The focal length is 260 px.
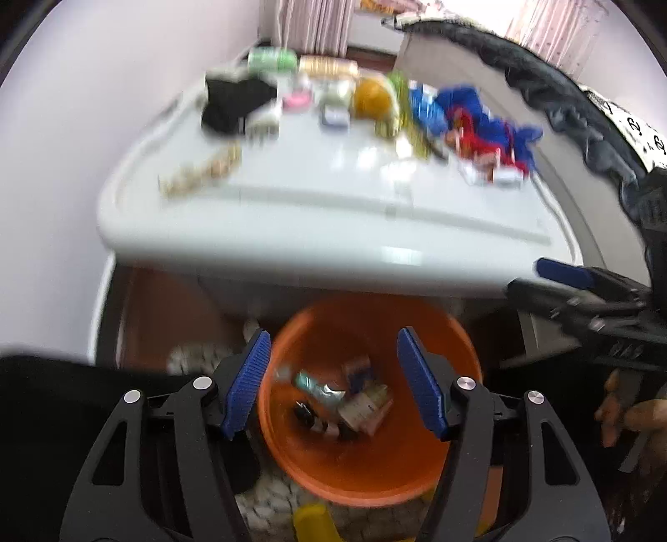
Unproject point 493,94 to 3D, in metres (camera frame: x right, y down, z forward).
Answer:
(0.462, -0.515, 0.510)

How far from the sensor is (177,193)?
0.205m

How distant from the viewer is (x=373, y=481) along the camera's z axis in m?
0.232

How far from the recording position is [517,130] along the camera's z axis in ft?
0.965

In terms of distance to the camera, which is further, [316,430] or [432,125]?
[316,430]

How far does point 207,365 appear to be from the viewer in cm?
44.2

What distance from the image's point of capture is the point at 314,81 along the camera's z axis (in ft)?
1.161

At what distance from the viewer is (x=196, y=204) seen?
0.203 meters

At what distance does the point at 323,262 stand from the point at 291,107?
0.813 feet

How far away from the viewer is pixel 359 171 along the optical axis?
25.3cm

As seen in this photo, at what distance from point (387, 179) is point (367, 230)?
0.077 meters

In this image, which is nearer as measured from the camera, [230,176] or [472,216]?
[230,176]

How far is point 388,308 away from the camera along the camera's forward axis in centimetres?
31.8

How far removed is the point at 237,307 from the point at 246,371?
46.7 centimetres

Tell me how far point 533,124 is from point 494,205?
400mm

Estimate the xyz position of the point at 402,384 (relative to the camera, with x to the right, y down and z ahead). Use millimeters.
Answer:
(118, 201, 416)

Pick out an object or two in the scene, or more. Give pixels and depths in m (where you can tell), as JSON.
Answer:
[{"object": "orange bin", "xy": [334, 471]}, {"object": "black cloth", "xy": [234, 104], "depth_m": 0.222}, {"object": "white table", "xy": [317, 250], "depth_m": 0.195}, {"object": "bed", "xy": [563, 84]}]

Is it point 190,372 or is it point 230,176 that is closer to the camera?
point 230,176
